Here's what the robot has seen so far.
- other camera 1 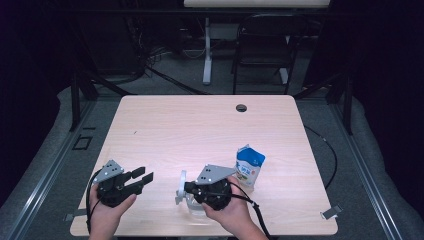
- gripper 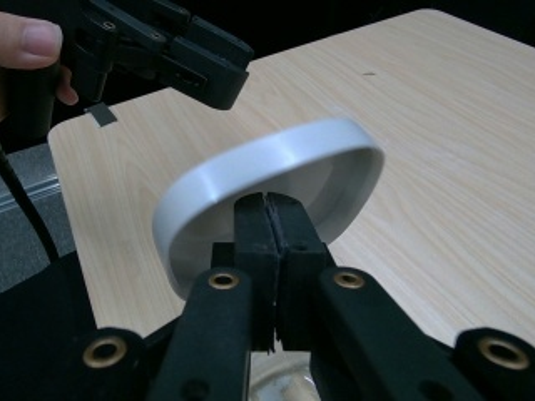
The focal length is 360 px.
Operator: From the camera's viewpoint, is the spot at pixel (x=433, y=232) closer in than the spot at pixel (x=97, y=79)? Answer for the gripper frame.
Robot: Nope
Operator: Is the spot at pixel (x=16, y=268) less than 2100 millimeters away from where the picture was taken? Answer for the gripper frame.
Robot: Yep
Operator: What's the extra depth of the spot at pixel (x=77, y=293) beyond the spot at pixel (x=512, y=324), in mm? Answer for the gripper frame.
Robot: By about 64 millimeters.
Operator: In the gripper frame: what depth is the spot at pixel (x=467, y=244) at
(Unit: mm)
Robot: The spot at pixel (x=467, y=244) sits about 293 millimeters away.
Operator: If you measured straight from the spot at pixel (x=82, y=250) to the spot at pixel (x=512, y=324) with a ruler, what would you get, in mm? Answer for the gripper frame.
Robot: It's about 314 millimeters.
